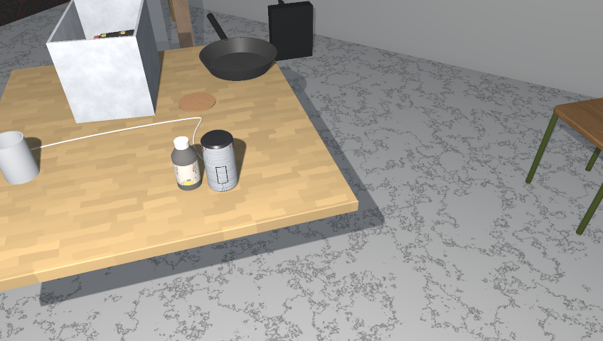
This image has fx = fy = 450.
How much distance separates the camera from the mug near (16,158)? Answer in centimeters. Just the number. 97
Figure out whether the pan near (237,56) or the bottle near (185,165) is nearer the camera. bottle
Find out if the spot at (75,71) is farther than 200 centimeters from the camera no
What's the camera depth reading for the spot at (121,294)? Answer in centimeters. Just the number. 189
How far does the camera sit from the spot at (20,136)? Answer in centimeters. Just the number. 99
